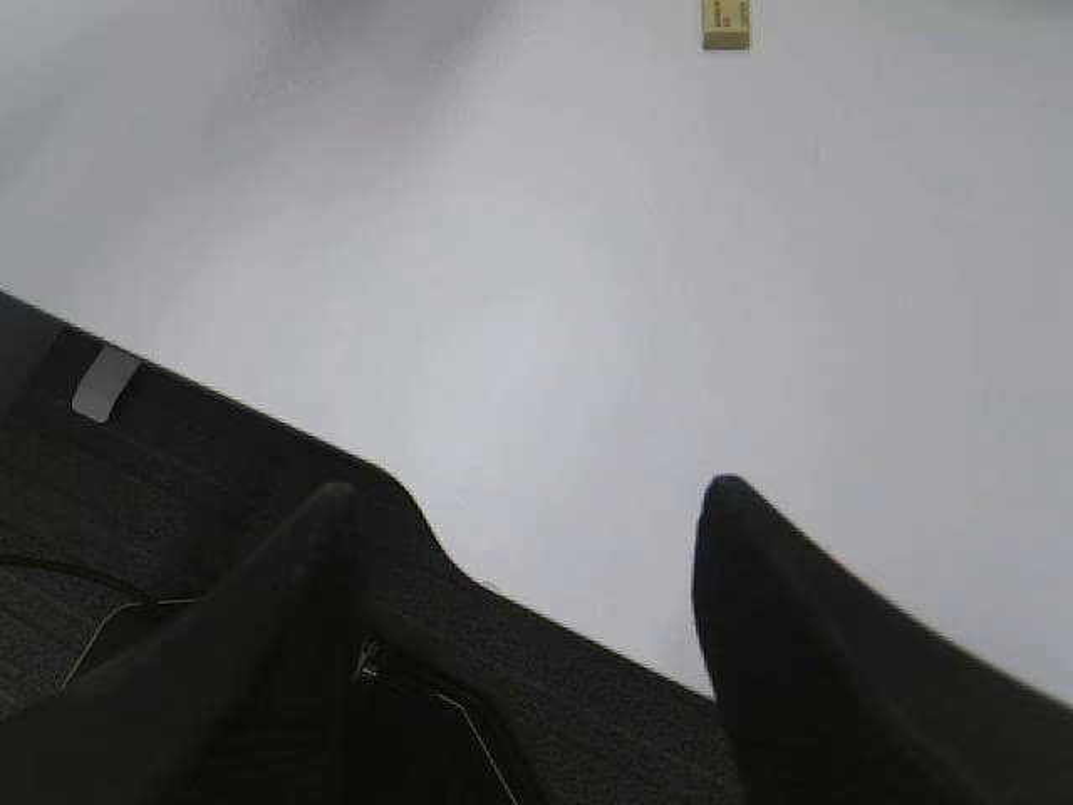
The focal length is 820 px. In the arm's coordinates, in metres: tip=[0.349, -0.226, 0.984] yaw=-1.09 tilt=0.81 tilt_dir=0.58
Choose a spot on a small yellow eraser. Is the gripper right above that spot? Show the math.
Small yellow eraser: at (735, 32)
Where the gripper would land: (581, 634)
Offset right in the picture ≈ 0.083 m
Offset up in the picture ≈ 0.270 m
Picture right, in the arm's axes = (cos(yaw), sin(yaw)) = (cos(-1.09), sin(-1.09)) = (0.462, -0.887)
Picture up, in the arm's axes = (-sin(yaw), cos(yaw)) = (0.887, 0.462)
Move = offset right · picture right + offset up · picture up = 0.083 · (0.462, -0.887) + 0.270 · (0.887, 0.462) = (0.278, 0.051) m
Target = tip + move = (0.349, -0.226) + (0.278, 0.051) = (0.627, -0.175) m
Distance to move = √(0.278² + 0.051²) = 0.283 m
Lined up (within 0.02 m)? 0.283 ≥ 0.02, so no
